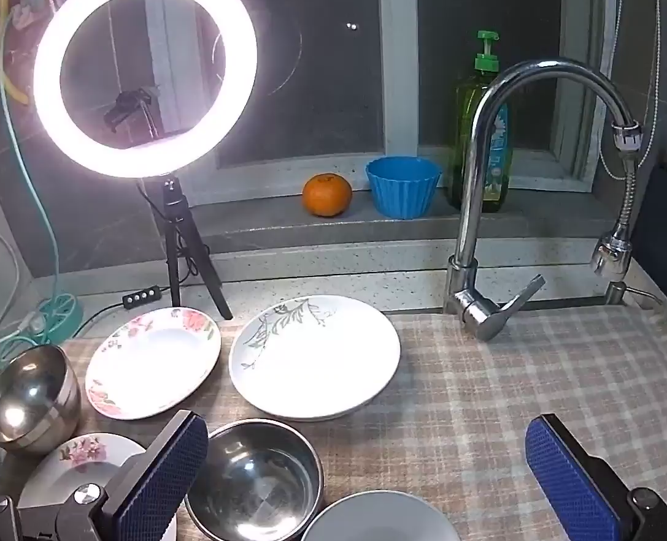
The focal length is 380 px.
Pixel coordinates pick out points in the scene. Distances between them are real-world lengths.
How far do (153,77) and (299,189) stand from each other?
13.01 inches

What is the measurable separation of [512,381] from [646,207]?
456 mm

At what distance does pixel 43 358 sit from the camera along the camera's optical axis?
0.358 m

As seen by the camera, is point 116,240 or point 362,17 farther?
point 116,240

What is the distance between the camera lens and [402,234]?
572mm

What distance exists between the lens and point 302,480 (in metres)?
0.272

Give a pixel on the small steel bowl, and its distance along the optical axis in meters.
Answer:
[256, 483], 0.284 meters

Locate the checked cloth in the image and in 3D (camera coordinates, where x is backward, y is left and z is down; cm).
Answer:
(548,370), at (-36.6, -24.1, 10.9)

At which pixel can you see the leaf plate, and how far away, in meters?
[315,358], 0.418 meters

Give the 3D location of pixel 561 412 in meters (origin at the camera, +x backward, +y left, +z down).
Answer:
(-0.318, -0.233, 0.143)

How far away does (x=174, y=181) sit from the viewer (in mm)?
447

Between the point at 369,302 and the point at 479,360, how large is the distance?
193mm

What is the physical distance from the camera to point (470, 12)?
1.610ft

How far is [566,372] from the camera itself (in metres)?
0.358

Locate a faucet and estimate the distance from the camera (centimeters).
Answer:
[484,317], 39.2 centimeters

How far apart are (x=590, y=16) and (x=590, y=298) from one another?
54.1cm

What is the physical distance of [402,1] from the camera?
0.475 meters

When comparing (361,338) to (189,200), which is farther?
(189,200)

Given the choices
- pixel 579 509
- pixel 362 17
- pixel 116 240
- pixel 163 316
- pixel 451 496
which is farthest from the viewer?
pixel 116 240

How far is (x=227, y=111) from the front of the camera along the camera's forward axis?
0.385 m

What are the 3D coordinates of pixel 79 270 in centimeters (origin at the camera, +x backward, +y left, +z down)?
(-61.2, 49.1, -1.2)
